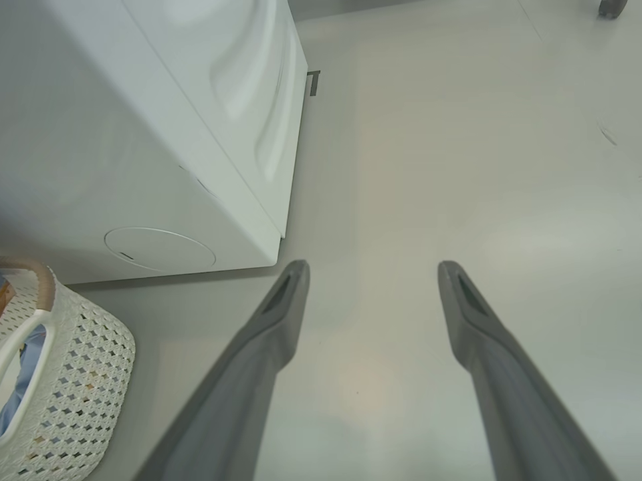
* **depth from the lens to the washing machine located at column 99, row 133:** 255 mm.
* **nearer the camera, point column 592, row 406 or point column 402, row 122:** Point column 592, row 406.
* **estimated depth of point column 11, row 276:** 383 mm.
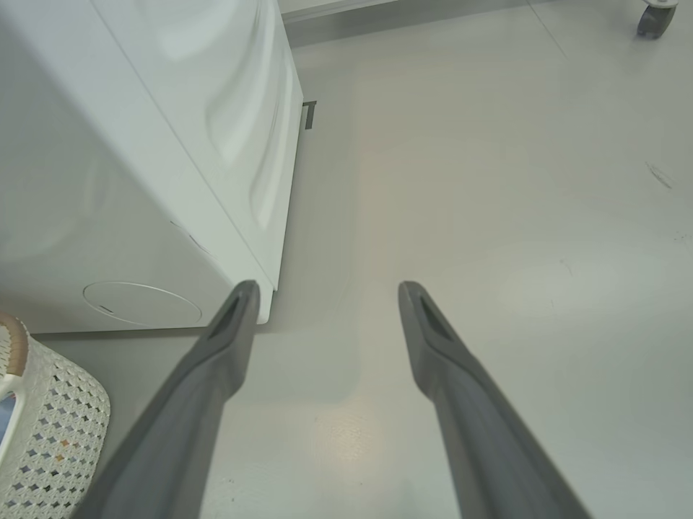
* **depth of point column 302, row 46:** 933 mm.
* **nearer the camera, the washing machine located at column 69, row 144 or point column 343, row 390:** The washing machine located at column 69, row 144.
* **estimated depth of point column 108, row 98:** 183 mm.
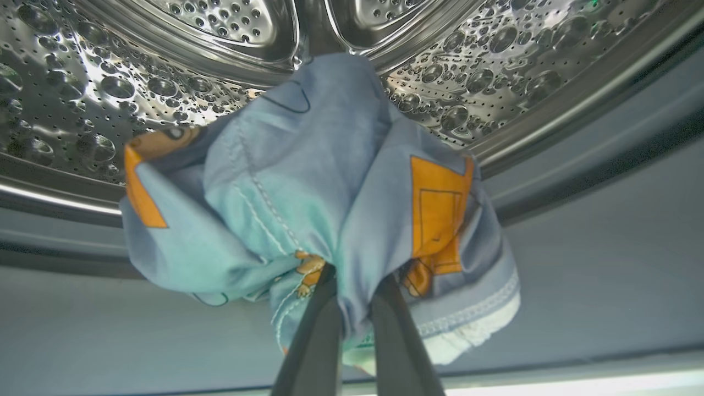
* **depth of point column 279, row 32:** 307 mm.
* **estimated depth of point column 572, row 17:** 210 mm.
